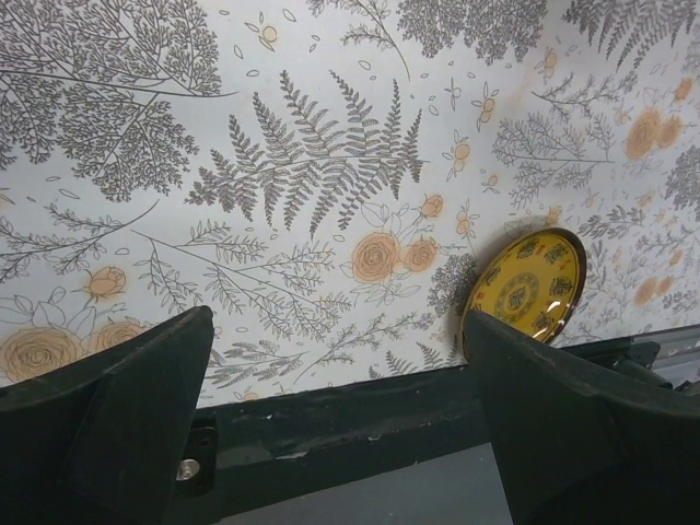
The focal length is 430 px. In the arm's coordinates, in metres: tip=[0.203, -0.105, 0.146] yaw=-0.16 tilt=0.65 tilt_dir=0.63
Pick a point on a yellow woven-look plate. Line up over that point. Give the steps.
Yellow woven-look plate: at (531, 287)
Spot straight below the gripper: (235, 214)
Error right in the image ~ 0.269 m
Error up in the image ~ -0.109 m
Image right, in the arm's axes = (cos(yaw), sin(yaw)) = (cos(-0.16), sin(-0.16)) = (0.987, -0.159)
Image up, in the arm's axes = (-sin(yaw), cos(yaw)) = (0.159, 0.987)
Move = error right * image right + error up * image up = 0.269 * (0.987, -0.159) + (-0.109) * (0.159, 0.987) = (0.248, -0.150) m
New position = tip + move = (0.203, -0.105) + (0.248, -0.150) = (0.451, -0.255) m
Length of the move = sqrt(0.248**2 + (-0.150)**2) = 0.290 m
Already lined up (within 0.02 m)? 0.290 >= 0.02, so no
